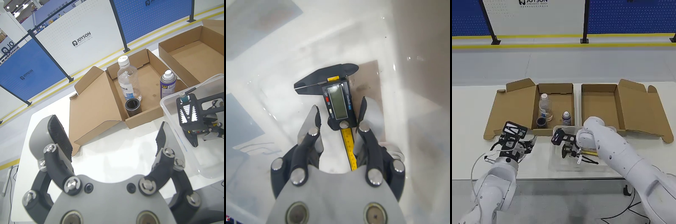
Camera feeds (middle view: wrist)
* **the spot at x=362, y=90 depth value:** 11.9 centimeters
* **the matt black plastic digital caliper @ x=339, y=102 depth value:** 10.3 centimeters
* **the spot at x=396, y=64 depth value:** 10.3 centimeters
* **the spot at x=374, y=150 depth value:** 7.1 centimeters
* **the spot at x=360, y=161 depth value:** 7.6 centimeters
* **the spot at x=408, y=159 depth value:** 17.4 centimeters
